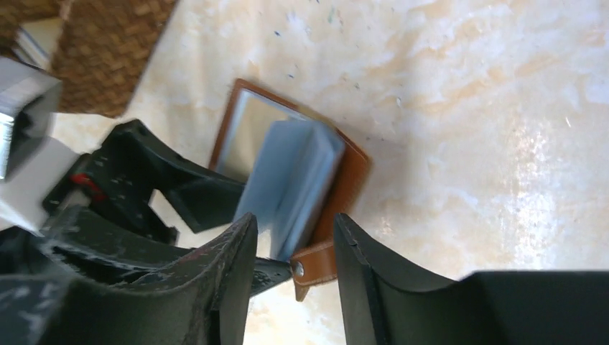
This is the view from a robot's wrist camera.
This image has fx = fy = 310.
The surface at (499, 167) is how far from the camera? Use a full sentence. Answer: The surface at (499, 167) lies at roughly 7 inches from the camera.
Is the camera closer to the surface at (434, 167) than to the surface at (59, 116)? Answer yes or no. Answer: Yes
Tell me the distance from the camera to the surface at (42, 114). Use a full sentence. Answer: The surface at (42, 114) is at a depth of 6 inches.
